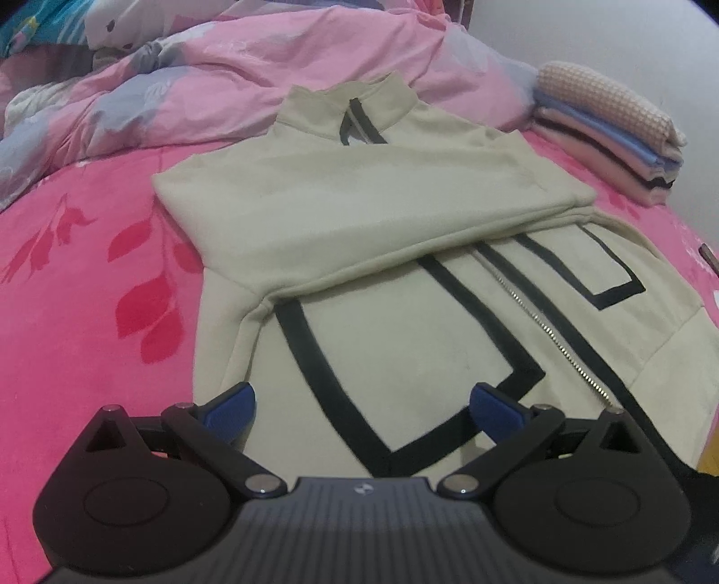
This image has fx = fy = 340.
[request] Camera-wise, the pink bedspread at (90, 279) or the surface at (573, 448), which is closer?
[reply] the surface at (573, 448)
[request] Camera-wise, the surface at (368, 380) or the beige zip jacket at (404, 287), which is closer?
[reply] the surface at (368, 380)
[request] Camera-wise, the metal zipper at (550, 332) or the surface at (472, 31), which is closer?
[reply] the metal zipper at (550, 332)
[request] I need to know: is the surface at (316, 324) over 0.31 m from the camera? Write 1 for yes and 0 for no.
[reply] 0
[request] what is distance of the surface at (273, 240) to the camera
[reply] Roughly 21.4 cm.
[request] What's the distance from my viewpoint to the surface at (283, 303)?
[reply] Roughly 20.2 cm.
